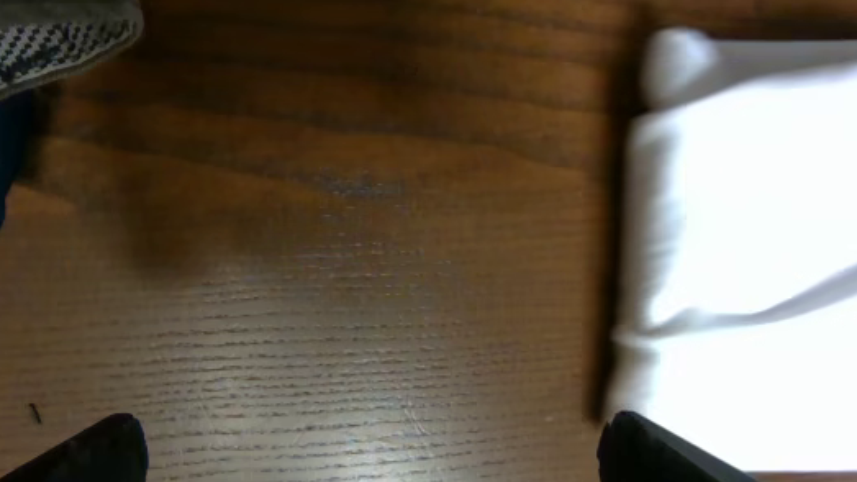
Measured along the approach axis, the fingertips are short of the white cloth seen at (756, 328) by 9 cm.
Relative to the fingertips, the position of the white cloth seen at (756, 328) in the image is higher.
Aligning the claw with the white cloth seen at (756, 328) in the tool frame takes 14 cm right and 4 cm down.
